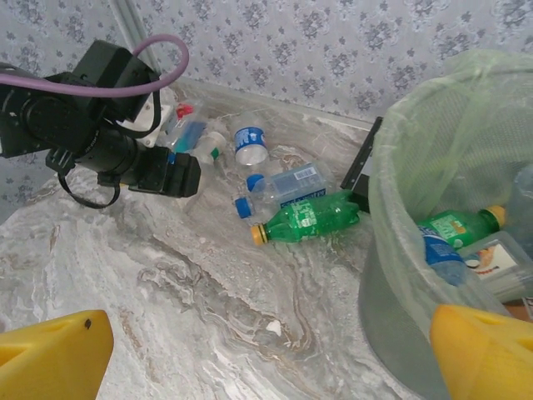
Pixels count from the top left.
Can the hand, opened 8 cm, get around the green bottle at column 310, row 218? yes
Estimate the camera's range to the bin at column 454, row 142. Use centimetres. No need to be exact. Maybe 32 cm.
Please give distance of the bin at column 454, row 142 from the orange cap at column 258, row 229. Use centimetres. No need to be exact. approx 27 cm
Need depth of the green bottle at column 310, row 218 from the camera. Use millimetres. Maybe 465 mm.
